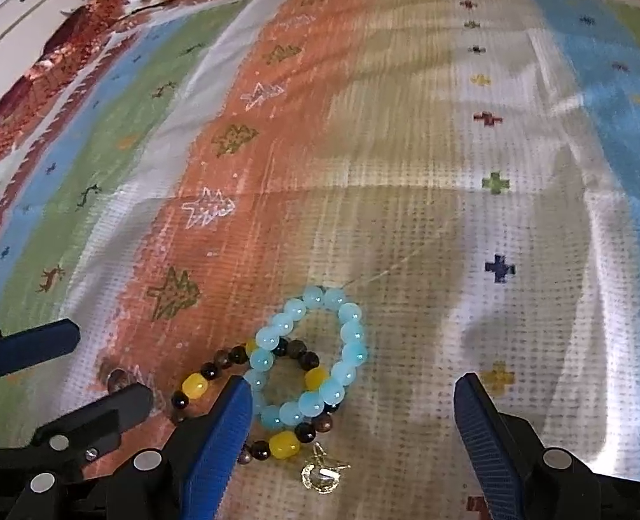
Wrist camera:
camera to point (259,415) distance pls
That's 0.18 m.
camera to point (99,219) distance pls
That's 0.29 m.
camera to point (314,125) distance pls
That's 0.28 m.
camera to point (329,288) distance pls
That's 0.21 m.
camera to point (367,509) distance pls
That's 0.14 m.
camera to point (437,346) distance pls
That's 0.17 m.
